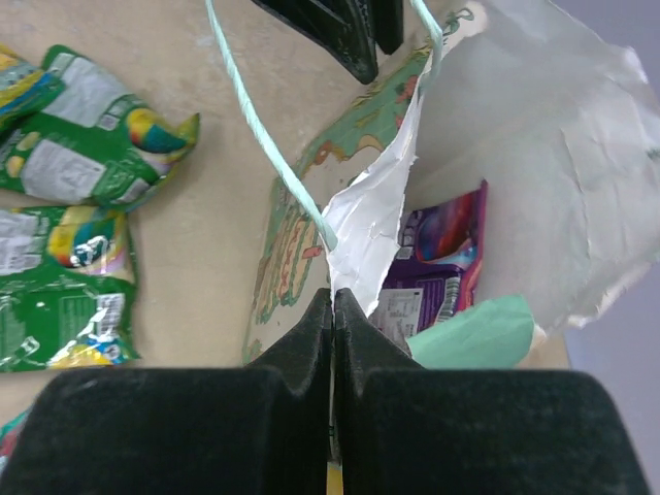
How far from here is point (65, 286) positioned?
0.997ft

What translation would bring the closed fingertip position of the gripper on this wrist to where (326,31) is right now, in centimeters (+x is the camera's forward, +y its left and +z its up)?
(4.9, 0.4, 12.5)

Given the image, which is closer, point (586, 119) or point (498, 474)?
point (498, 474)

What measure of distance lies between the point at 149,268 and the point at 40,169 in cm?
10.9

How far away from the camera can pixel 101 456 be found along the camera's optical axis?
0.030 metres

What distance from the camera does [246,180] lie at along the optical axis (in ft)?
1.268

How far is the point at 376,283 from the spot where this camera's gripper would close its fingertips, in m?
0.024

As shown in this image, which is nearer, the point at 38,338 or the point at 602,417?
the point at 602,417

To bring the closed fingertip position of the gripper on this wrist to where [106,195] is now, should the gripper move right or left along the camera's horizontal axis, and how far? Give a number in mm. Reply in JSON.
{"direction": "left", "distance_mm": 173}

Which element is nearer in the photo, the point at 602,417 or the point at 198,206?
the point at 602,417

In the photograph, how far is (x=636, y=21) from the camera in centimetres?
36.9

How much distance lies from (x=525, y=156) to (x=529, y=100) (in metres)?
0.038

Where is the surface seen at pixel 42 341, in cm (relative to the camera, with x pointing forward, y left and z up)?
(29.5, 21.7, -6.6)

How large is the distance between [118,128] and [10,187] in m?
0.098

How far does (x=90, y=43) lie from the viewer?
1.192 ft

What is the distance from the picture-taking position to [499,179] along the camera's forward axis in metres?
0.284

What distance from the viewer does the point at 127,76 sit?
0.368 m

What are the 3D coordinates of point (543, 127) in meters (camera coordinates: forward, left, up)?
(0.254, -0.131, 0.079)

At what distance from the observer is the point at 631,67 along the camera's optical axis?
0.698 feet

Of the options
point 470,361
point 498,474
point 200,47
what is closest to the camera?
point 498,474

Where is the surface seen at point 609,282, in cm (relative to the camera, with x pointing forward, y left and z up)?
(22.6, -15.4, -1.6)

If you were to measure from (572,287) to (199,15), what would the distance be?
1.336ft

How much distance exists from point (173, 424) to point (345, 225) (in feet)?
0.409

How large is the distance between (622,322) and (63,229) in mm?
532

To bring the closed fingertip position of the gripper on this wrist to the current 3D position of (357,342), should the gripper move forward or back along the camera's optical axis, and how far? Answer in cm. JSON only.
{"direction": "back", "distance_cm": 5.7}

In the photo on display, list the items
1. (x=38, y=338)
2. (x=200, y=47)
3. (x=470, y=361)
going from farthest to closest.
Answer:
(x=200, y=47) → (x=38, y=338) → (x=470, y=361)

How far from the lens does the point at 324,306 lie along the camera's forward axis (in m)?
0.121
